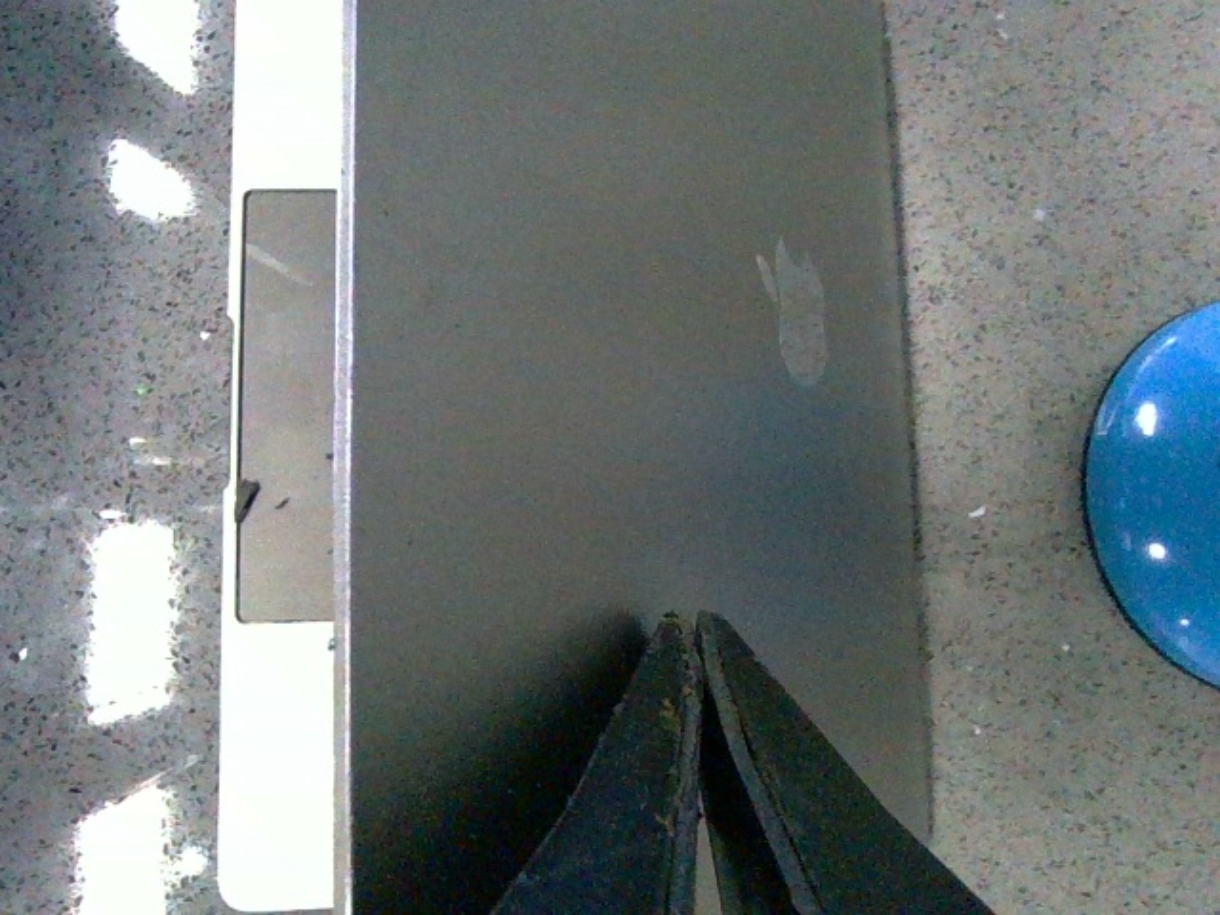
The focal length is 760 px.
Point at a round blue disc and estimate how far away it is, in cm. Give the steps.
Position in the image: (1154, 439)
Edge pixels: (1152, 334), (1152, 643)
Size in pixels = 643 − 334 = 309 px
Physical size ≈ 10.7 cm
Depth = focal length × physical size ÷ size in pixels = 760 × 10.7 ÷ 309 = 26.3 cm
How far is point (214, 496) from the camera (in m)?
0.24
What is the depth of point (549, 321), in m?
0.10
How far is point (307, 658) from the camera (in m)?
0.23
